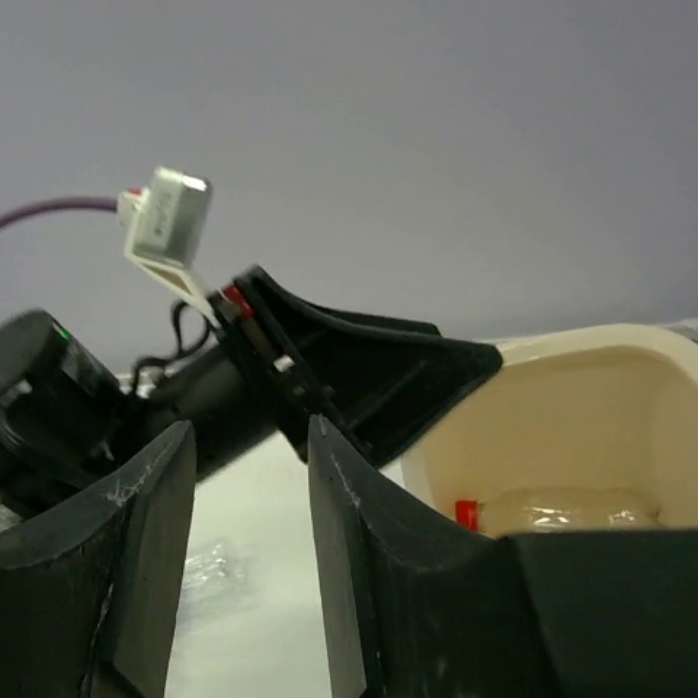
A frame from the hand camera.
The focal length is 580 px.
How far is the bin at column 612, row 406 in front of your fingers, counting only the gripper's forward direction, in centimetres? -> I'd say 15.6 centimetres.
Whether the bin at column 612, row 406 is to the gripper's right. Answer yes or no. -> yes
